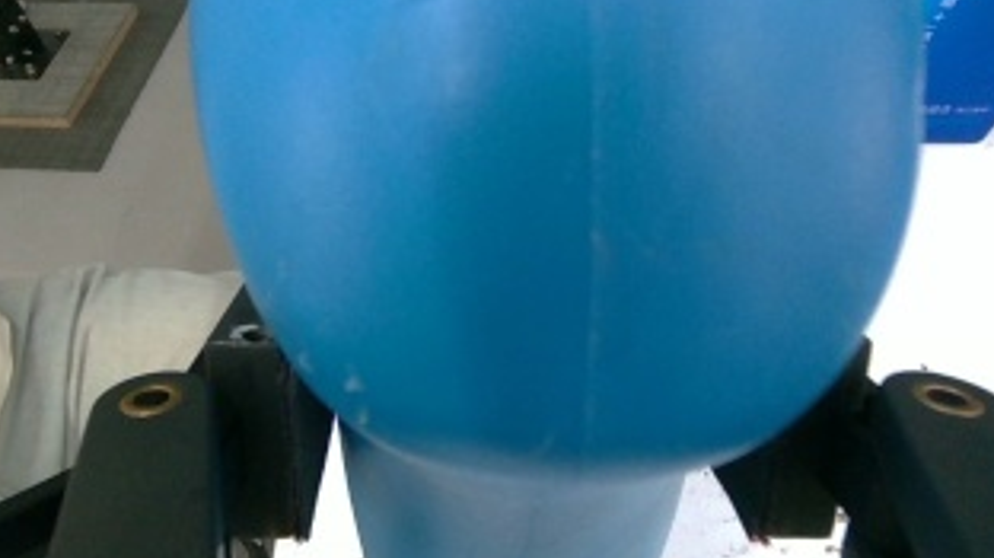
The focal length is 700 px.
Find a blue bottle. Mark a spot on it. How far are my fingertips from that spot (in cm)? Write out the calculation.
Where the fingertips would meet: at (493, 275), depth ~ 11.2 cm
Blue bottle: at (559, 58), depth ~ 4.5 cm
Forward = object depth - fingertip depth = 4.5 - 11.2 = -6.7 cm
Right of the fingertips ~ -0.1 cm
Down from the fingertips ~ -1.8 cm
Distance = sqrt(forward**2 + right**2 + down**2) = sqrt((-6.7)**2 + (-0.1)**2 + (-1.8)**2) = 6.9 cm
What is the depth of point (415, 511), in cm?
7.9
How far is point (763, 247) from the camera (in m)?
0.051
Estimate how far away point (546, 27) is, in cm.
4.4
